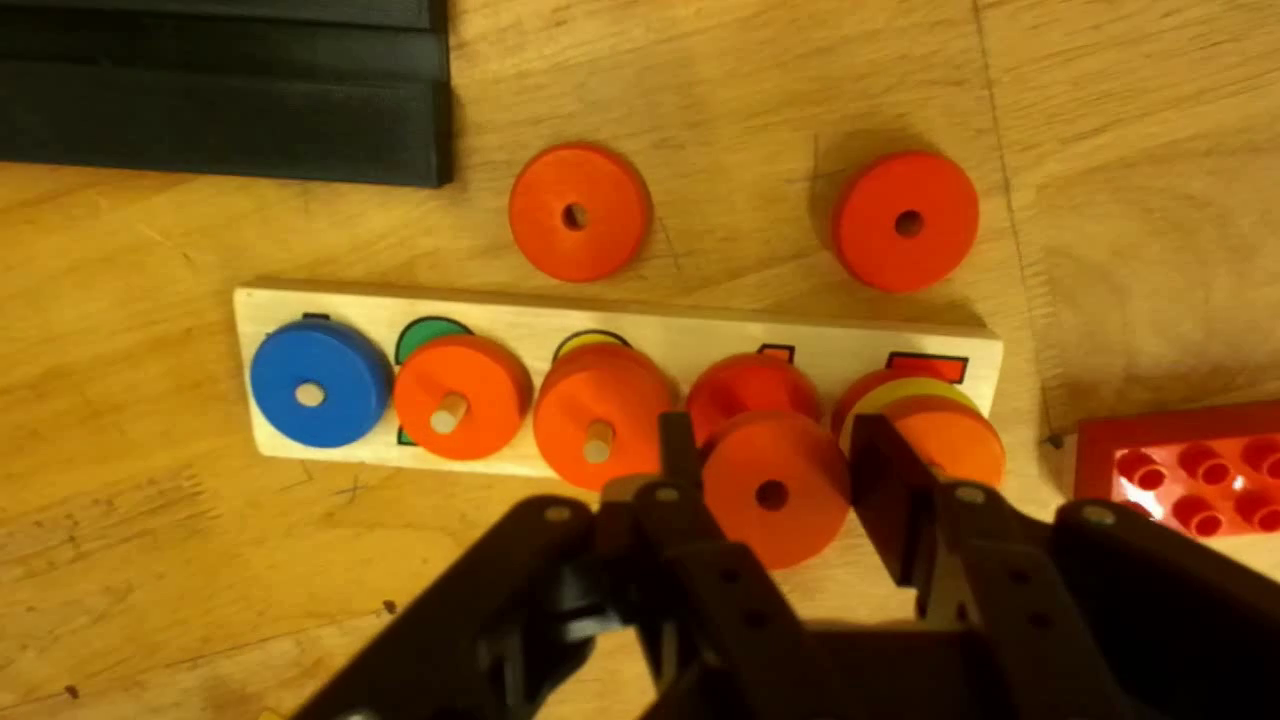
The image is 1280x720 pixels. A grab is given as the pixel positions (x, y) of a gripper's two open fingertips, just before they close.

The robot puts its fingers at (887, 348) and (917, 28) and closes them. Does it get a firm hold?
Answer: No

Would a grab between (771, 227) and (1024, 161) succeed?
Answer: Yes

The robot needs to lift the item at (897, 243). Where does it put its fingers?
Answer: [[760, 205], [1037, 224]]

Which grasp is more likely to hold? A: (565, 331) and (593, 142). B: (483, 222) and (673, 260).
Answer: B

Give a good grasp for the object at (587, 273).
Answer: [[497, 224], [674, 203]]

